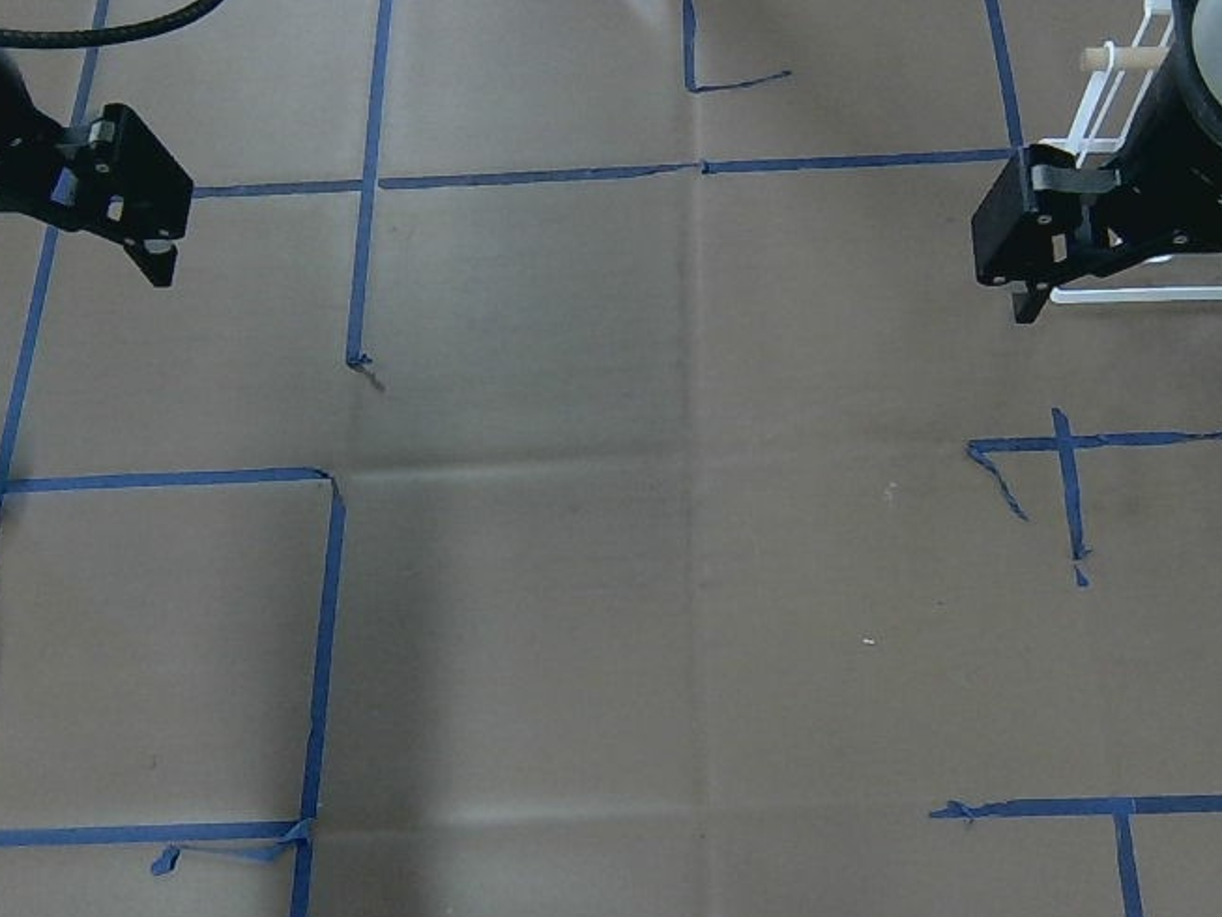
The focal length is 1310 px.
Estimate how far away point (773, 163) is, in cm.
98.4
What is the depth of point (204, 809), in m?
0.80
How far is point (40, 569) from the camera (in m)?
0.88
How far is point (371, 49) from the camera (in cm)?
104.5
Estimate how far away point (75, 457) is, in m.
0.91
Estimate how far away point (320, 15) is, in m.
1.07
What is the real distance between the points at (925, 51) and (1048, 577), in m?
0.44
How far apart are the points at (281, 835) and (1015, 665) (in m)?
0.46
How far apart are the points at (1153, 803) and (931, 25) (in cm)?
61.1
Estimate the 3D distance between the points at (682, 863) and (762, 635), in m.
0.15
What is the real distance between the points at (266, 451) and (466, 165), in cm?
26.7
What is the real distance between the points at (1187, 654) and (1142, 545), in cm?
7.4
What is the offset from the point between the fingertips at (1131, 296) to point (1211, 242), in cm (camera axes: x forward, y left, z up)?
-12.2, 1.7, 0.1
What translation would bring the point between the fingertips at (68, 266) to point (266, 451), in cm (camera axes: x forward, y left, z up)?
30.2, 0.1, -7.9
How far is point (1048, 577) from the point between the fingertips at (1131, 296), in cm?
32.3
